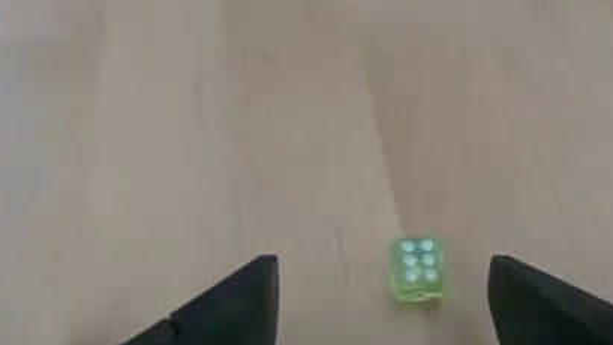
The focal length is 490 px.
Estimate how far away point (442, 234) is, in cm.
13.5
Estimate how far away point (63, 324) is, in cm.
12.9
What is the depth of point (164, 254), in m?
0.14
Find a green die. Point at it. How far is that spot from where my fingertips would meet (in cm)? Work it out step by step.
Where the fingertips would meet: at (389, 279), depth ≈ 10.9 cm
Green die: at (417, 270), depth ≈ 12.7 cm
Forward = object depth - fingertip depth = 12.7 - 10.9 = 1.8 cm
Right of the fingertips ≈ 0.9 cm
Down from the fingertips ≈ 0.1 cm
Total distance = √(forward² + right² + down²) = √(1.8² + 0.9² + 0.1²) = 2.0 cm
